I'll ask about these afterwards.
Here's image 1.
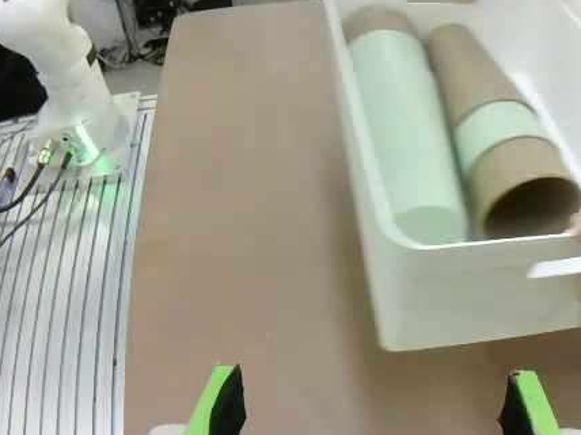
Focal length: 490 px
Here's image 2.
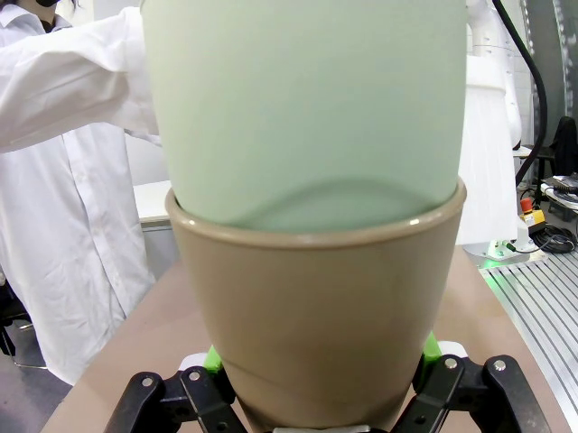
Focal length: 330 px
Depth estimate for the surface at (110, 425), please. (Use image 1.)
61.8 centimeters
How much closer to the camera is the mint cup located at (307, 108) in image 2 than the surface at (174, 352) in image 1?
47.8 centimeters
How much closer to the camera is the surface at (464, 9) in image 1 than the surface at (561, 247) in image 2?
24.4 centimeters
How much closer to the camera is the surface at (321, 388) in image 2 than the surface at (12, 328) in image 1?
63.4 centimeters
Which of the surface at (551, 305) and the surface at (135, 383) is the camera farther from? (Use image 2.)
The surface at (551, 305)
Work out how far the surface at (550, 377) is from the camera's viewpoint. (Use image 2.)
37.8 centimeters
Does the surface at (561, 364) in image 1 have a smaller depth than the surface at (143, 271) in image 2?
Yes
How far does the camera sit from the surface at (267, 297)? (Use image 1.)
56.6 centimeters
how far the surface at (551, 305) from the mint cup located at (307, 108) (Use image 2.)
77.1 centimeters
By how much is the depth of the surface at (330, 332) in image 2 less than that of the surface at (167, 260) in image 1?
53.8 centimeters
